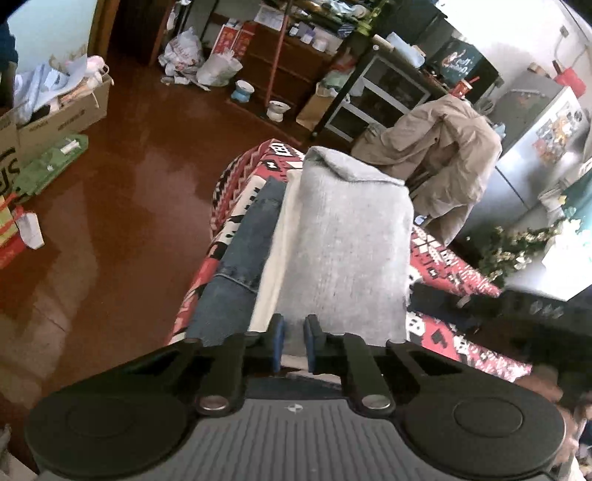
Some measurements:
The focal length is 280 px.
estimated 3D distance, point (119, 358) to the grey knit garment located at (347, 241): 0.673 metres
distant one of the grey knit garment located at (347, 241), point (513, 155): point (513, 155)
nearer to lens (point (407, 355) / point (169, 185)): point (407, 355)
